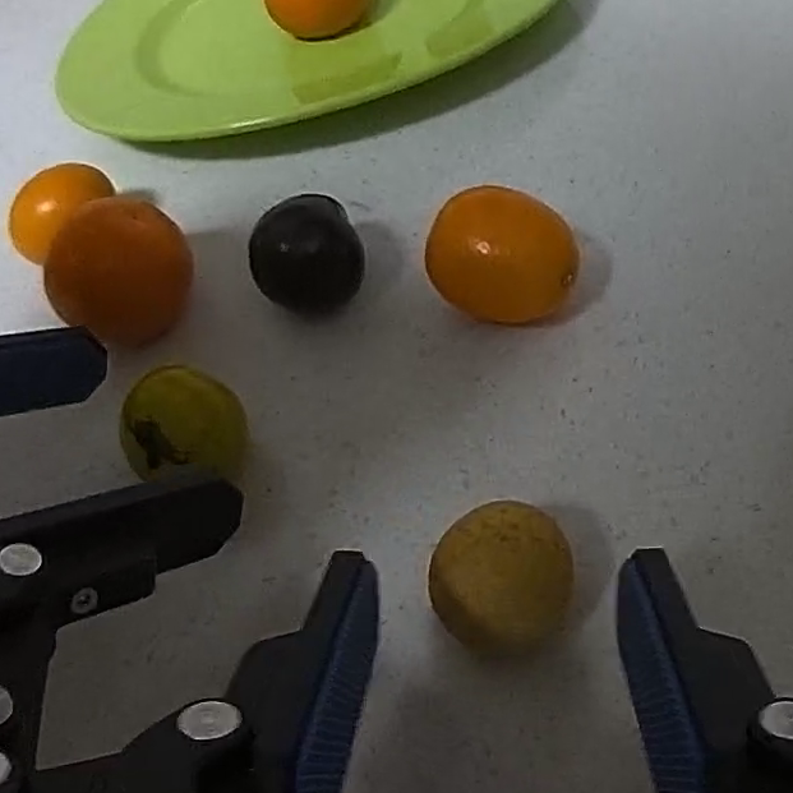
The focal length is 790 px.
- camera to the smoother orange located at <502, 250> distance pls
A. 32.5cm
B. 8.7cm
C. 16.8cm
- C
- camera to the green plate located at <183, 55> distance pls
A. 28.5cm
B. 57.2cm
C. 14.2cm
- A
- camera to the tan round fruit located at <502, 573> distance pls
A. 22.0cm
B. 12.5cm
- B
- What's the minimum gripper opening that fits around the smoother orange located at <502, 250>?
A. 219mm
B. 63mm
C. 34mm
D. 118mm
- C
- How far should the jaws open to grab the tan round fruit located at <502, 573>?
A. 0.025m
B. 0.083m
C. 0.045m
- A
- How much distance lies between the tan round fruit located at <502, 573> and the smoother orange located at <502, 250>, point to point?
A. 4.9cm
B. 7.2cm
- B
